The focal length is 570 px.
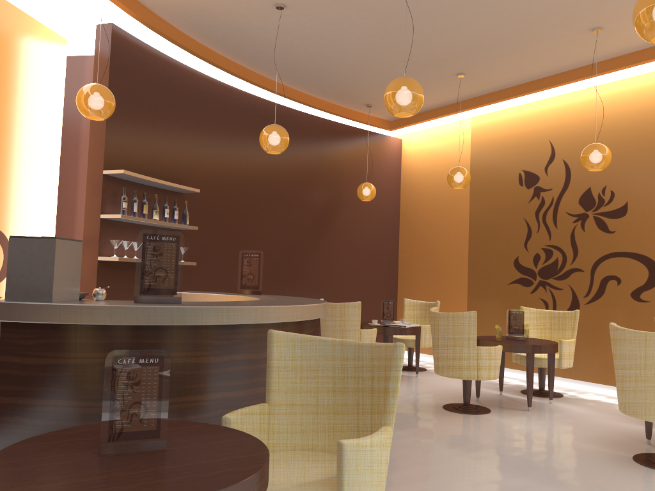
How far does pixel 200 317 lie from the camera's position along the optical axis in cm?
305

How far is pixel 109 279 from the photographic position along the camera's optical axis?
228 inches

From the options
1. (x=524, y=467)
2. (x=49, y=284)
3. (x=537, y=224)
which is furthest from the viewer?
(x=537, y=224)

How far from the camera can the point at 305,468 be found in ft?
7.90

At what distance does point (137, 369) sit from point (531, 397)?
490 centimetres

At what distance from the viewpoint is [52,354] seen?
2.87m

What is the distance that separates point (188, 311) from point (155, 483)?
147 centimetres

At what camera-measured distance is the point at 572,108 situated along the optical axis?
752cm

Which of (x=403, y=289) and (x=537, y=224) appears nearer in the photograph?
(x=537, y=224)

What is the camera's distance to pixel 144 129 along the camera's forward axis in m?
6.27

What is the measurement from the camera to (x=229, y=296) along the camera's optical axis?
5.02 metres

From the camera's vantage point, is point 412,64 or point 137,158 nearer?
point 137,158

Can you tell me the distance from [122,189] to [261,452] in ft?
15.3

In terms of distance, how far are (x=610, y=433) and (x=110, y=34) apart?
6.10 meters

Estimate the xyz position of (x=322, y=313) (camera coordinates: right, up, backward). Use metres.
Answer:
(-0.04, -0.48, -3.96)

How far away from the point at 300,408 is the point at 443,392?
430 centimetres

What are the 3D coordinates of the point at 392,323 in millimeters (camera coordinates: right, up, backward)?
(890, -1065, -7772)

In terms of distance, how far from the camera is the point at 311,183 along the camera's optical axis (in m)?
8.73

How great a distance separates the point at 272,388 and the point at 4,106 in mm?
4381

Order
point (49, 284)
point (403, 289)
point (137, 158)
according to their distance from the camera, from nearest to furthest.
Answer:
point (49, 284) → point (137, 158) → point (403, 289)

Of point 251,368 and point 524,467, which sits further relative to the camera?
point 524,467

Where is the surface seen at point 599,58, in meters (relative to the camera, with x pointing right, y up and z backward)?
(3.22, 2.22, -6.73)

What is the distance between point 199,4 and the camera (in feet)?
18.8
